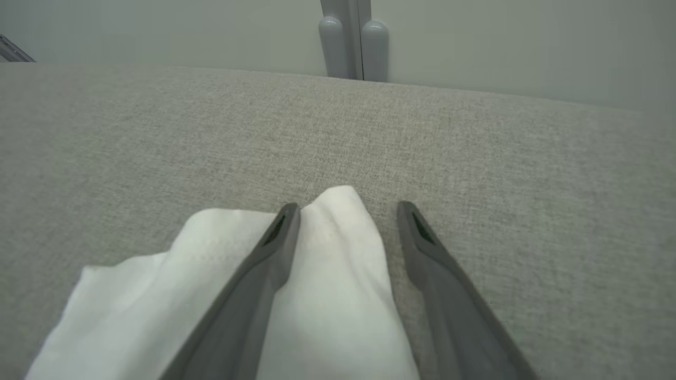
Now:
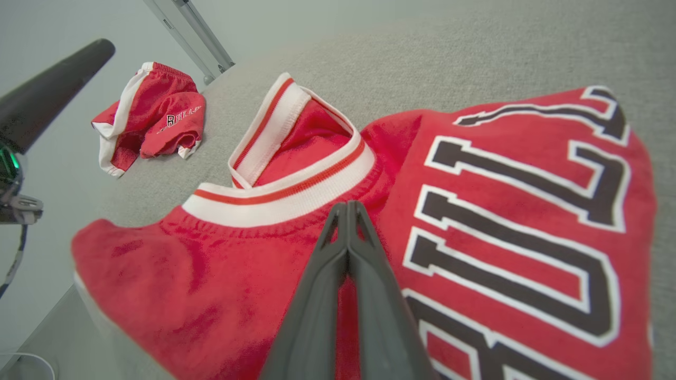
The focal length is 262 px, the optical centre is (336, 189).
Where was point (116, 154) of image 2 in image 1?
out of view
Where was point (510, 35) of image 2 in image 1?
[48, 284]
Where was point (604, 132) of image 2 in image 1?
out of view
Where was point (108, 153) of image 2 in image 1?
out of view
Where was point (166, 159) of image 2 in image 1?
out of view
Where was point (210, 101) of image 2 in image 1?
out of view
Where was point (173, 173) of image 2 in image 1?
out of view
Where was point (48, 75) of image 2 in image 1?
out of view
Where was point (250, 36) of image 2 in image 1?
out of view
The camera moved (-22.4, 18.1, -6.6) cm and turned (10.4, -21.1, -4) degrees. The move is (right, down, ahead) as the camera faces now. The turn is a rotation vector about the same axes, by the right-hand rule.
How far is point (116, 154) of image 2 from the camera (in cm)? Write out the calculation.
In image 1: out of view, so can't triangulate
Depth ≈ 40.2 cm
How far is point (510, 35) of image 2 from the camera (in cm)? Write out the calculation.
In image 1: (48, 284)
Lens distortion: too large to triangulate
Depth ≈ 20.4 cm
